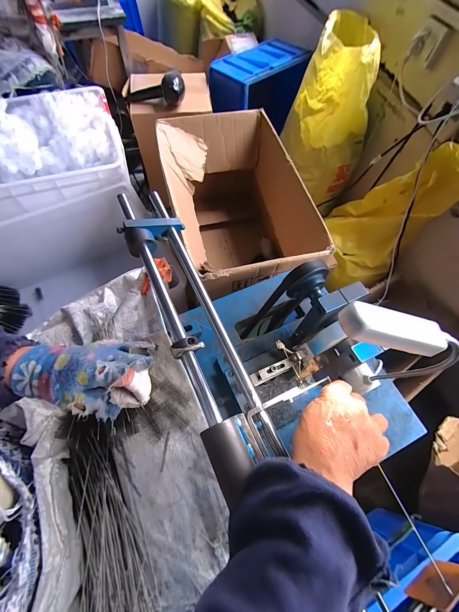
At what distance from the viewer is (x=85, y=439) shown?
37.1 centimetres

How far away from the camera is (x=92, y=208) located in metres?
0.80

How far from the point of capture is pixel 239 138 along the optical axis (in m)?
0.83

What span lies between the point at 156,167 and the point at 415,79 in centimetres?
105.9

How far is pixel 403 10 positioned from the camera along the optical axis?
0.79 meters

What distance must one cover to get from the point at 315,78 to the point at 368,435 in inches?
37.91

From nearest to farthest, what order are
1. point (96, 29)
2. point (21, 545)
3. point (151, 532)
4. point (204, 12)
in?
point (21, 545) → point (151, 532) → point (96, 29) → point (204, 12)

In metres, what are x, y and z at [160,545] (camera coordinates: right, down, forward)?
(-0.082, 0.286, 0.323)

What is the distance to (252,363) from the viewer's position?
393 mm

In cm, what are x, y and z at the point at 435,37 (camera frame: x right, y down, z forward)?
(54.7, -71.4, 71.8)

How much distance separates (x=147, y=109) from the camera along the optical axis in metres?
1.02

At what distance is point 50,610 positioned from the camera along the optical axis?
258 millimetres

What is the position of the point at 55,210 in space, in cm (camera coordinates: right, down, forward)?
(-49.0, -26.9, 75.9)

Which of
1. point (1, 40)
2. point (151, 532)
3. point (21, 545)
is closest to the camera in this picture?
point (21, 545)

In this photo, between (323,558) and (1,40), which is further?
(1,40)

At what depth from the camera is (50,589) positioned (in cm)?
26.4

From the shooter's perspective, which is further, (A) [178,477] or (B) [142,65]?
(B) [142,65]

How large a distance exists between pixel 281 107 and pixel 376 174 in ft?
1.79

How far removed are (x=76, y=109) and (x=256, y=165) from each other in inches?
22.56

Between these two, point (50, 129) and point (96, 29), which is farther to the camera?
point (96, 29)

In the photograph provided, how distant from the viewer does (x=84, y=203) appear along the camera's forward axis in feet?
2.56

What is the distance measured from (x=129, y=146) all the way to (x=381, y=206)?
49.36 inches

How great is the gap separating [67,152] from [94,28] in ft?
2.10
